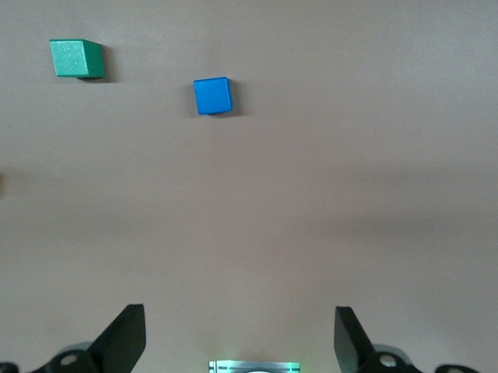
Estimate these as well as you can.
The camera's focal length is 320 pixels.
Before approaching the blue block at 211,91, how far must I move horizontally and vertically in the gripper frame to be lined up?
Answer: The gripper should go 0.065m left and 0.177m up.
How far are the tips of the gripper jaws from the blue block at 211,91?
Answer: I'd put it at 0.384m.
